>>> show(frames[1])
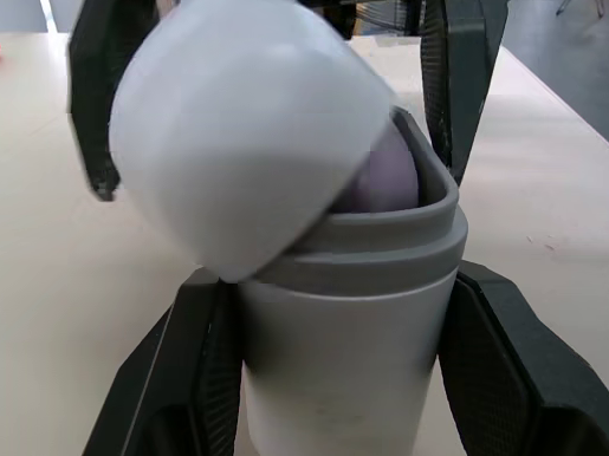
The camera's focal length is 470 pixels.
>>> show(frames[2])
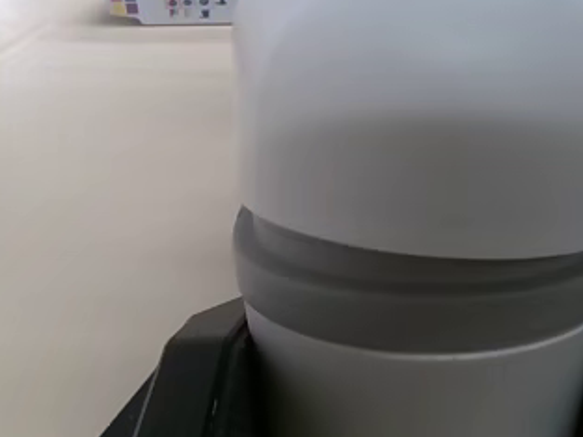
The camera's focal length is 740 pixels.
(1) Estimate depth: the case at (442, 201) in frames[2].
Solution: roughly 63 mm
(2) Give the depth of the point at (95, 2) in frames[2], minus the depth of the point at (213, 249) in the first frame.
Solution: 370 mm
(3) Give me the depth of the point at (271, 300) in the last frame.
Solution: roughly 74 mm
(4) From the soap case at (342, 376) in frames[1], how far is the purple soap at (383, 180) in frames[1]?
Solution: roughly 34 mm
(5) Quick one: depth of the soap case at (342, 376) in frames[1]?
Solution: roughly 77 mm
